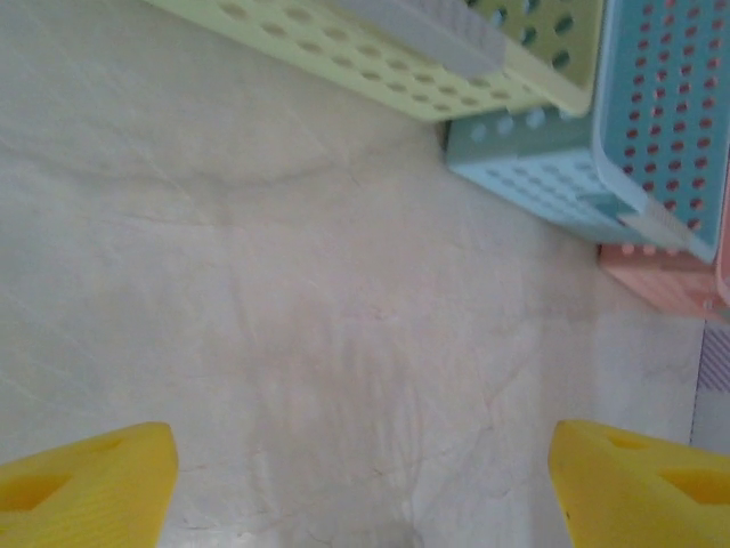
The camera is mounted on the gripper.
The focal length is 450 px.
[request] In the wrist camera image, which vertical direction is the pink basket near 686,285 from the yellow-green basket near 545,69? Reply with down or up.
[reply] Down.
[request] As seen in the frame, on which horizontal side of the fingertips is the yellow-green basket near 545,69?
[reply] Right.
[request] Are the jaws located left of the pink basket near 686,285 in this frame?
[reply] Yes.
